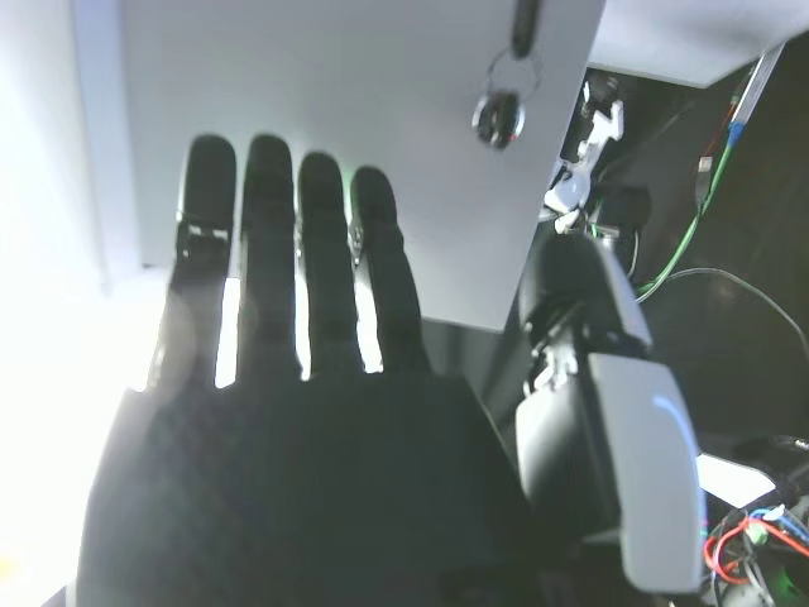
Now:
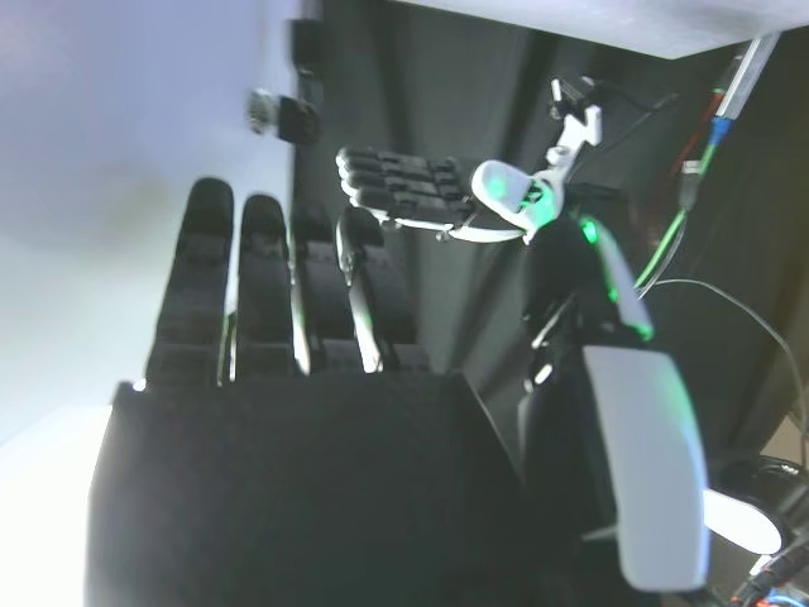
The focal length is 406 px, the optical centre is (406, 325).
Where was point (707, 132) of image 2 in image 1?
[723, 137]
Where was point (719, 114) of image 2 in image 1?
[733, 119]
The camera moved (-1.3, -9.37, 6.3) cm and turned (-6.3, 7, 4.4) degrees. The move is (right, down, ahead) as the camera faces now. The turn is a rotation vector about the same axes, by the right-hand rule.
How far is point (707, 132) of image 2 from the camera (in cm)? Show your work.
In image 1: (723, 137)
Lens distortion: too large to triangulate
Depth ≈ 38.2 cm
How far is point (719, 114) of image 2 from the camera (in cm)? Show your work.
In image 1: (733, 119)
Lens distortion: too large to triangulate
Depth ≈ 36.1 cm
